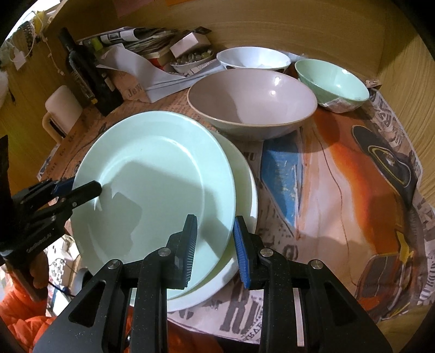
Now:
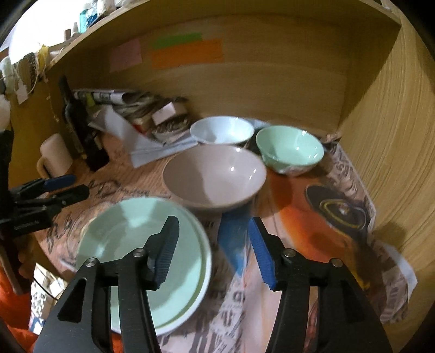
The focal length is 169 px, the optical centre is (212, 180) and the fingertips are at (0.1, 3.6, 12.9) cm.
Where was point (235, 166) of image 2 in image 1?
[275, 90]
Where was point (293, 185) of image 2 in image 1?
[338, 122]
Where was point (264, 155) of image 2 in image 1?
[307, 83]
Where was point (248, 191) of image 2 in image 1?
[294, 115]
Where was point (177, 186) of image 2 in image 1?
[206, 110]
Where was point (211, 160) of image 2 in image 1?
[244, 83]
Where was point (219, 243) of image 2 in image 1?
[263, 179]
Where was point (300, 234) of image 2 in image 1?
[354, 176]
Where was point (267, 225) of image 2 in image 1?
[317, 161]
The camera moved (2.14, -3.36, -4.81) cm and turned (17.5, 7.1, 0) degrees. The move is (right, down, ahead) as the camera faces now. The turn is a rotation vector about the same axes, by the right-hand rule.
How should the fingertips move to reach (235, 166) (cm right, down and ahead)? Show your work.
Match in image 1: (275, 90)
Lens distortion: too large to triangulate
Depth ≈ 29.9 cm
Right of the camera ≈ 4.2 cm
Down from the camera ≈ -2.4 cm
From the fingertips = (right, down, depth) - fingertips = (4.2, -2.4, 29.9) - (0.1, 3.6, 12.9) = (4.1, -6.0, 17.0) cm
Between the fingers? no
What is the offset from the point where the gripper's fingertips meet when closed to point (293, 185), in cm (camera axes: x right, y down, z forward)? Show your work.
Match in image 1: (338, 122)
Lens distortion: too large to triangulate
Depth ≈ 28.6 cm
Right of the camera ≈ 15.1 cm
Down from the camera ≈ 1.0 cm
From the fingertips = (right, down, depth) - fingertips = (15.1, 1.0, 28.6) - (0.1, 3.6, 12.9) = (15.0, -2.6, 15.7) cm
Between the fingers? no
